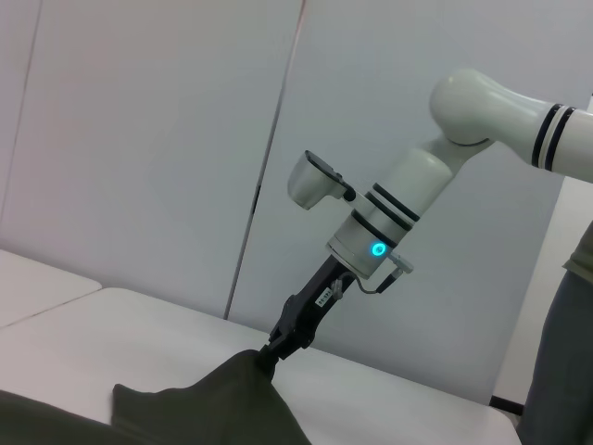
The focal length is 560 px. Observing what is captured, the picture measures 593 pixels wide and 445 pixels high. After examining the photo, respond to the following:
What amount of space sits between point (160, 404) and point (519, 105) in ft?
1.35

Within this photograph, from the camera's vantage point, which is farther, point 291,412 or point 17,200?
point 17,200

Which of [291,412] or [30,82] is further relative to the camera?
[30,82]

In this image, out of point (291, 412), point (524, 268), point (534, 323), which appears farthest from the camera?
point (534, 323)

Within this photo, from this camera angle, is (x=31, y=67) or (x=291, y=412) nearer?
(x=291, y=412)

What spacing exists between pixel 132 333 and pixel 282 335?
0.21 metres

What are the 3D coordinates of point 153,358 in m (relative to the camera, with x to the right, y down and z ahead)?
(-0.152, 0.147, 0.630)

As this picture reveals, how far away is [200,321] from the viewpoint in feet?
2.56

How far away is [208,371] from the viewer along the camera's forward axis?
63.3 cm

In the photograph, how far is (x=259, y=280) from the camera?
81.1cm

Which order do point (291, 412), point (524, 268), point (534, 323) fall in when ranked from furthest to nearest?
point (534, 323)
point (524, 268)
point (291, 412)

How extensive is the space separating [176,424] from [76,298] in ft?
1.02

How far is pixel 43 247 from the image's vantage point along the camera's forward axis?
86.0cm

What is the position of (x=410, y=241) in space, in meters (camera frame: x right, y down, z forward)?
(0.164, 0.021, 0.773)

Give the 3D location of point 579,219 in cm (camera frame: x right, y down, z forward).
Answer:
(85.3, -2.0, 168.2)

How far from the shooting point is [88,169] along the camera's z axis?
836mm

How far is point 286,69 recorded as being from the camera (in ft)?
2.54

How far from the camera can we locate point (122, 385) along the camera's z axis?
54.7cm

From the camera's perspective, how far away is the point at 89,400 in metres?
0.51

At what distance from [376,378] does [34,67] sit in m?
0.66

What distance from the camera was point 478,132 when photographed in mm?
480

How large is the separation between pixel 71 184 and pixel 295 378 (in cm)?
44.2

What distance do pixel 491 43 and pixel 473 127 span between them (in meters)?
0.31
